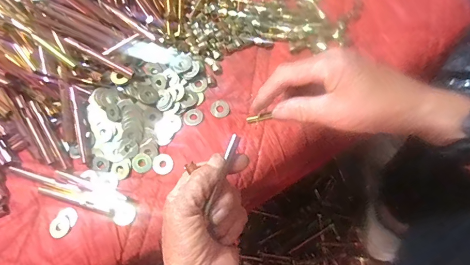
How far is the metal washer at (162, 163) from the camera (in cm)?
39.2
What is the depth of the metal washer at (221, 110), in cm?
41.1
